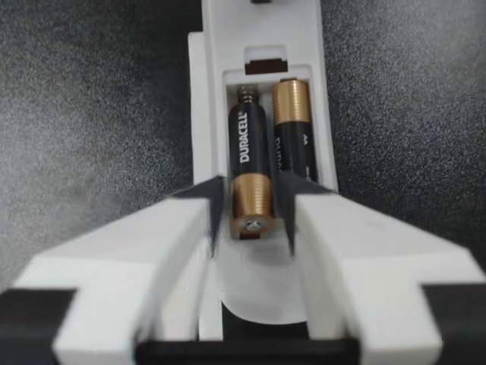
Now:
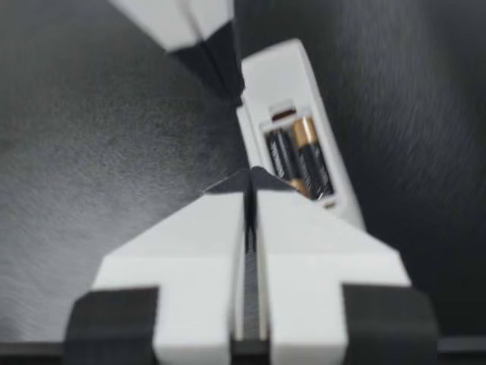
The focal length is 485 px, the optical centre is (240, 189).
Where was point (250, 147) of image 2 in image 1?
[198, 100]
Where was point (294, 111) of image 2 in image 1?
[283, 64]
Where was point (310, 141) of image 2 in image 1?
[298, 117]
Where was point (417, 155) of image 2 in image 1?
[435, 176]
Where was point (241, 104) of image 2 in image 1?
[200, 28]
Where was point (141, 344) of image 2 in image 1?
on the gripper
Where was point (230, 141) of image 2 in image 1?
[169, 83]
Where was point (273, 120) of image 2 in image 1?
[248, 72]
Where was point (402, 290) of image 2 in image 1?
on the gripper
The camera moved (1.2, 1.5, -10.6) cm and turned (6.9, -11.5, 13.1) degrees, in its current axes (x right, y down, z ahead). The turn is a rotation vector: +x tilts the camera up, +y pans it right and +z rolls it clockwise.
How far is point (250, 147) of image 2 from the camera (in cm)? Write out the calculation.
Match in image 1: (198, 100)
Lens distortion: small
Corrected for the turn = (198, 100) rotated by (-6.9, 11.5, -13.1) degrees = (283, 160)
Disparity in x = 283 − 250 = 33 px
Pixels from centre = 283 − 240 = 43 px
Depth = (focal length × move right − pixels from centre × move ahead) ÷ disparity = (485 × 1.2 − 43 × (-10.6)) ÷ 33 = (582 − (-455.8)) ÷ 33 = 1037.8 ÷ 33 = 31.4 cm
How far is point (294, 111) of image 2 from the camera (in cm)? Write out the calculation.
Match in image 1: (283, 64)
Lens distortion: small
Corrected for the turn = (283, 64) rotated by (-6.9, 11.5, -13.1) degrees = (358, 104)
Disparity in x = 358 − 294 = 64 px
Pixels from centre = 358 − 240 = 118 px
Depth = (focal length × move right − pixels from centre × move ahead) ÷ disparity = (485 × 1.2 − 118 × (-10.6)) ÷ 64 = (582 − (-1250.8)) ÷ 64 = 1832.8 ÷ 64 = 28.6 cm
